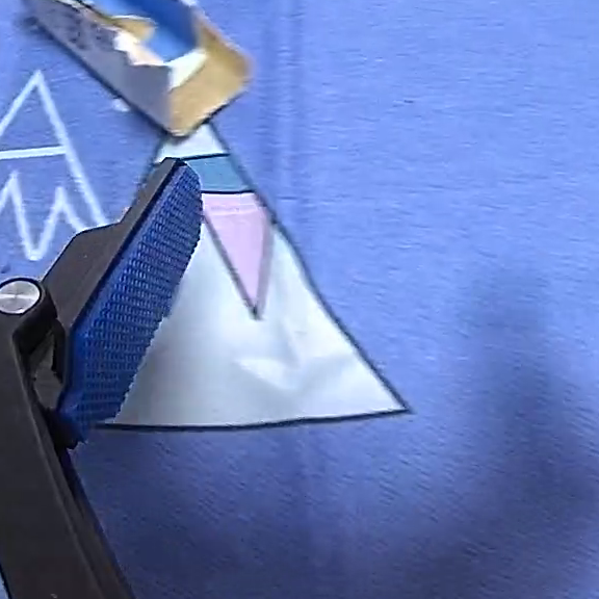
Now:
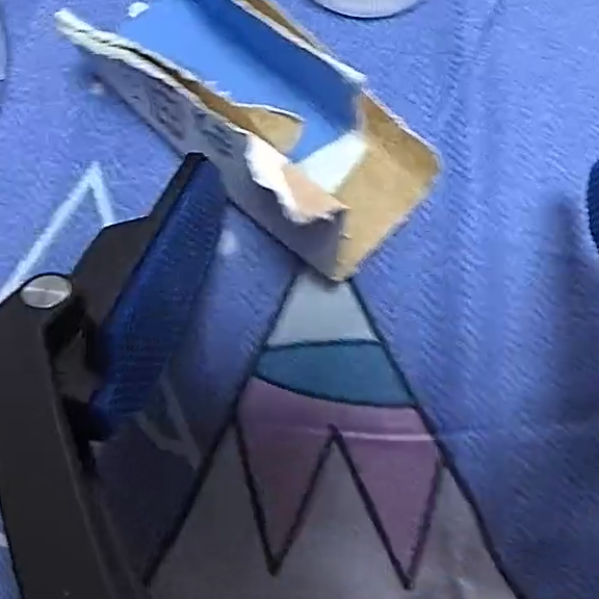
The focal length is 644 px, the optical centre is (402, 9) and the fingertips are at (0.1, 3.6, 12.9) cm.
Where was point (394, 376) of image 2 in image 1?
[236, 174]
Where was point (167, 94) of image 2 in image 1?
[75, 16]
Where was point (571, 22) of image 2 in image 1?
out of view
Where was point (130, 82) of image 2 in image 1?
[53, 17]
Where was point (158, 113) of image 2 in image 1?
[70, 35]
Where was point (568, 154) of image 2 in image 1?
[349, 37]
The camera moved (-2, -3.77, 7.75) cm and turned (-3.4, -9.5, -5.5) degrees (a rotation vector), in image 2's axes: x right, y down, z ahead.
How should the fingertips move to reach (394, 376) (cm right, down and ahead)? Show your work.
Match in image 1: (236, 174)
Lens distortion: too large to triangulate
Estimated depth ≈ 11.1 cm
Right of the camera ≈ -0.2 cm
Down from the camera ≈ 7.2 cm
Offset = (right, down, depth) - fingertips = (-0.2, 7.2, 11.1) - (0.1, 3.6, 12.9) = (-0.3, 3.6, -1.8) cm
Between the fingers? no
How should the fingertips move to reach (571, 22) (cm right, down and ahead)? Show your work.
Match in image 1: out of view, so can't triangulate
Estimated depth ≈ 17.0 cm
Right of the camera = (x - centre x) × depth / focal length = (571 - 402) × 17.0 / 644 = 4.5 cm
Down from the camera = (y - centre y) × depth / focal length = (22 - 9) × 17.0 / 644 = 0.3 cm
Offset = (right, down, depth) - fingertips = (4.5, 0.3, 17.0) - (0.1, 3.6, 12.9) = (4.4, -3.3, 4.1) cm
Between the fingers? no
